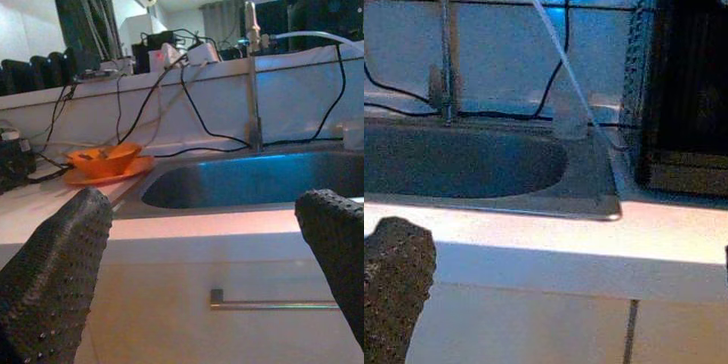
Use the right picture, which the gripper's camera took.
Pixel (x=625, y=340) lies at a distance from the faucet near (x=448, y=43) of about 58 centimetres.
From the lens, the faucet near (x=448, y=43) is about 76 centimetres away.
Pixel (x=625, y=340) lies at roughly 35 centimetres from the camera.
Measured from the camera, pixel (x=681, y=272) is 33 centimetres away.
Pixel (x=673, y=38) lies at roughly 43 centimetres from the camera.
From pixel (x=436, y=220) to pixel (x=549, y=133) it is 40 centimetres.
The distance from the camera to pixel (x=436, y=220) is 37 centimetres.
Pixel (x=441, y=224) sits 37 centimetres from the camera.
